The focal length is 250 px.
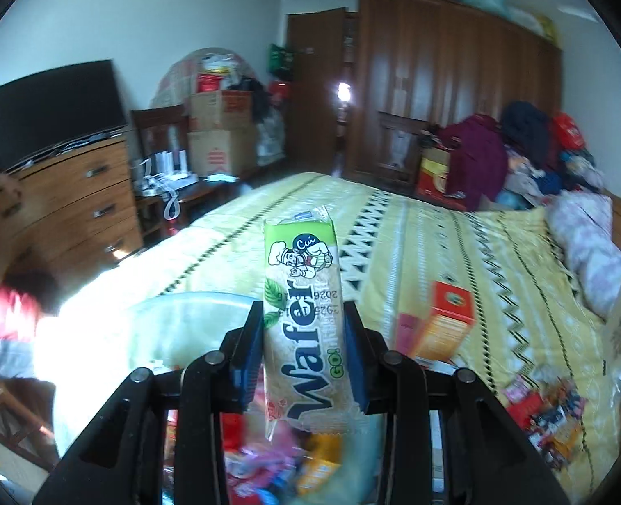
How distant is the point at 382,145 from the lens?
189.5 centimetres

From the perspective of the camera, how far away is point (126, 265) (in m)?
0.51

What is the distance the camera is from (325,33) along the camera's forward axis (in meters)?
1.80

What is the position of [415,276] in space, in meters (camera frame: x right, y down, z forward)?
(0.291, 0.068, 0.653)

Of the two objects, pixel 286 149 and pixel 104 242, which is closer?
pixel 104 242

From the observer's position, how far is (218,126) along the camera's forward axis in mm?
1381

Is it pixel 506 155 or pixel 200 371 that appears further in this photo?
pixel 506 155

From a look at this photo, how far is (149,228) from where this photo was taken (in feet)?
3.93

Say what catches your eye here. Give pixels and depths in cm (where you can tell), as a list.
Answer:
- wafer packet [301,317]: 10.0 cm
- clear plastic bowl [189,304]
- orange box [444,324]: 34.0 cm
- yellow patterned bed [447,251]: 79.7 cm

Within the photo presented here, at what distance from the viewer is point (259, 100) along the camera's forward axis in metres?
1.74

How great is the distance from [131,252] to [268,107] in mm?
1601

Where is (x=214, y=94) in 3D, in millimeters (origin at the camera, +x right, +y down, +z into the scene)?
(-601, -1003, 1284)

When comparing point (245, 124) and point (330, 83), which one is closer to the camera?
point (245, 124)

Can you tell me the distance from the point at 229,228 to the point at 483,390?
75.4cm

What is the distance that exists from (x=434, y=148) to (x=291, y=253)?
5.735 ft

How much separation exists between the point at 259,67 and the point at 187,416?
2.78m

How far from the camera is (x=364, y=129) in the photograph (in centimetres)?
191.2

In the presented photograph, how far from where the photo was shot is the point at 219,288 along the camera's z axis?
522mm
